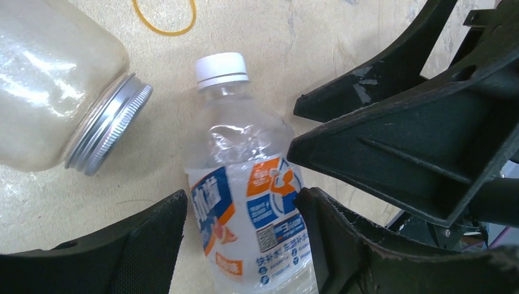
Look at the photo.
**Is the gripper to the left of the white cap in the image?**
Nope

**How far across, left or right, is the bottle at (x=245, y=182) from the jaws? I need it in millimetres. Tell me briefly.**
Something like 1 millimetre to the left.

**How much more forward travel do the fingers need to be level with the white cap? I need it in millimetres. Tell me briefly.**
The white cap: 48 millimetres.

